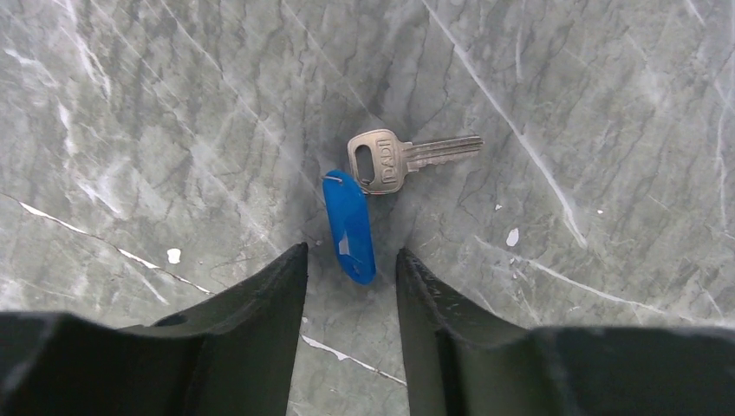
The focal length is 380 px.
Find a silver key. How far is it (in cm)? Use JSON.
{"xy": [401, 158], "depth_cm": 14.6}
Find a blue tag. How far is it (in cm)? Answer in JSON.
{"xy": [347, 216], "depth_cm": 13.6}
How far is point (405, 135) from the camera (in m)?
0.15
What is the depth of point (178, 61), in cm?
13.7
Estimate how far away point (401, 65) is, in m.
0.14
